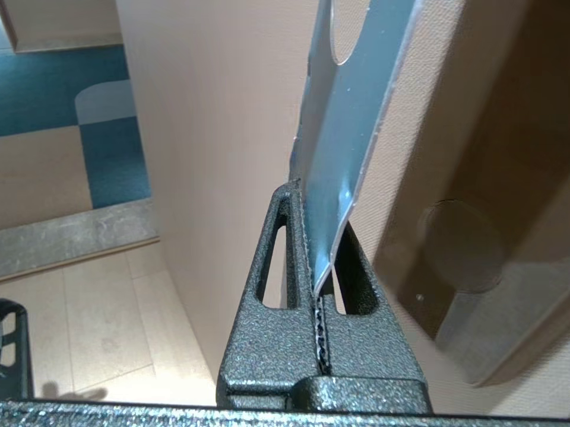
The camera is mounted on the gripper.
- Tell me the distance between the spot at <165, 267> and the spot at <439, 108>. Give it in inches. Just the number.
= 47.6
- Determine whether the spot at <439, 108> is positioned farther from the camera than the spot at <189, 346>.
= nope
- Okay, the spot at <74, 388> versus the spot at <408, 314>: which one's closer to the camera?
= spot at <408, 314>
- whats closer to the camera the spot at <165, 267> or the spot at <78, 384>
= spot at <78, 384>
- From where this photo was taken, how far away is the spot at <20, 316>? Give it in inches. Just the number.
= 19.8
